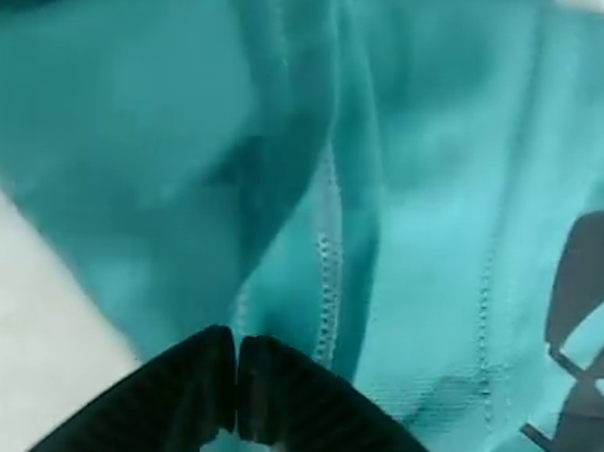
The z-distance from the camera to the teal shirt at x=451, y=200 is 15.1 cm.
Comparing pixel x=543, y=212 with pixel x=152, y=388, the object at greater depth is pixel x=543, y=212.
By my estimate, pixel x=3, y=365 is 17.3 cm from the camera.
The distance between the lens and pixel x=67, y=281 is 16.6 cm.
Pixel x=81, y=41 lies at roughly 14.2 cm from the camera.
Looking through the camera, pixel x=28, y=437 is about 18.0 cm away.
The distance between the lens and pixel x=431, y=153 is 14.8 cm.
